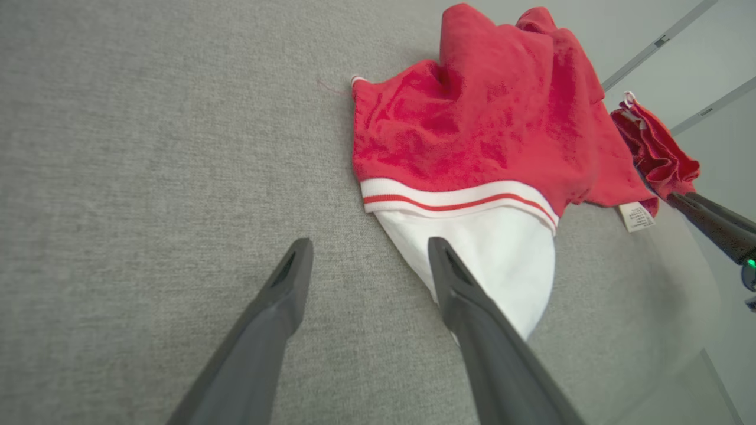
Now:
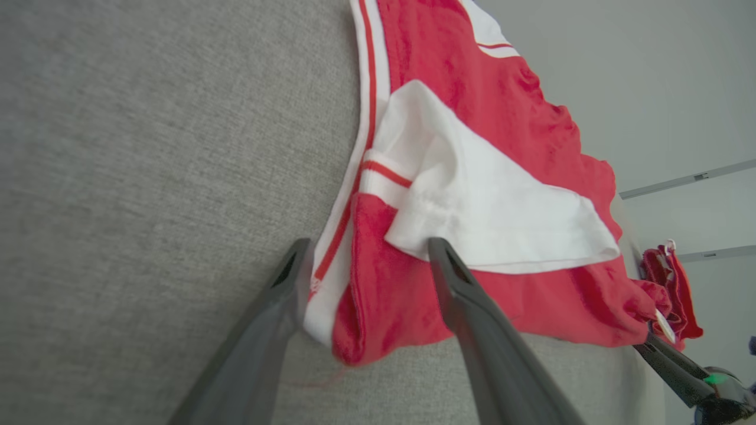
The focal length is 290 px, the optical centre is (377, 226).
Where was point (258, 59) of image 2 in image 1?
[85, 21]
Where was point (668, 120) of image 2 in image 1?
out of view
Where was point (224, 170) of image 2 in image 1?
[64, 92]
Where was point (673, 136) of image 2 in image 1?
[612, 12]
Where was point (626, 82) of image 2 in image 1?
out of view
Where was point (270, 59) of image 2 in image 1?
[96, 19]
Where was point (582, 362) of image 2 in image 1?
hidden
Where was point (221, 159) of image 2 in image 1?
[60, 86]
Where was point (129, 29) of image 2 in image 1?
out of view
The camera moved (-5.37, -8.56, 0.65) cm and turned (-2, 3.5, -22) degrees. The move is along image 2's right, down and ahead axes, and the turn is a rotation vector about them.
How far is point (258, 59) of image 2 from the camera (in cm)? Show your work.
Match in image 1: (85, 21)
Lens distortion: too large to triangulate
Estimated depth ≈ 11.0 cm
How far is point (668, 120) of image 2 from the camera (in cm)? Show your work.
Match in image 1: out of view, so can't triangulate
Estimated depth ≈ 75.8 cm
